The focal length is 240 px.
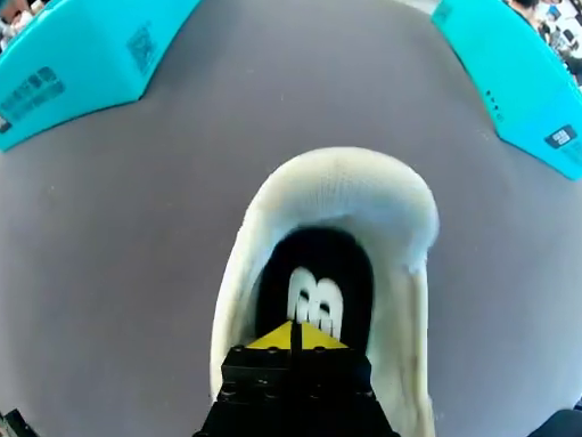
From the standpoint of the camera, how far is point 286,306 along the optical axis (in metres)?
0.12

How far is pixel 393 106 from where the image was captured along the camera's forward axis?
196 mm

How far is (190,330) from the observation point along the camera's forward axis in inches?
5.52

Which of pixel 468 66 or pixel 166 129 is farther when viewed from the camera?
pixel 468 66

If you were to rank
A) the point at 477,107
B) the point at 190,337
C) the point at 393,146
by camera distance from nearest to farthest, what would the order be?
the point at 190,337
the point at 393,146
the point at 477,107

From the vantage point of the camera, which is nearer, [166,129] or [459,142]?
[166,129]

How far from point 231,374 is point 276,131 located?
0.16 meters

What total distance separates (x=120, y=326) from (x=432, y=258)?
249 millimetres

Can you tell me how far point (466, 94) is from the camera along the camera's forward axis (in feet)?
0.72

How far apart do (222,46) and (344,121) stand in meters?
0.16

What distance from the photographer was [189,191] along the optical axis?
163 millimetres

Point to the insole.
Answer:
[317, 285]

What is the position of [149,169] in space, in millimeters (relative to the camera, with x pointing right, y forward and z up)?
(-112, 165, 41)

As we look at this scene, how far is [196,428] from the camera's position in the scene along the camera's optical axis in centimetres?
12.0

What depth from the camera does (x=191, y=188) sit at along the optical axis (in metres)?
0.16

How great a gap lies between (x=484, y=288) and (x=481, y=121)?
0.20 m

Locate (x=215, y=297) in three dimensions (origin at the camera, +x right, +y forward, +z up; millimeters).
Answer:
(-50, 147, -51)

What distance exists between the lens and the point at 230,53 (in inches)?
7.95
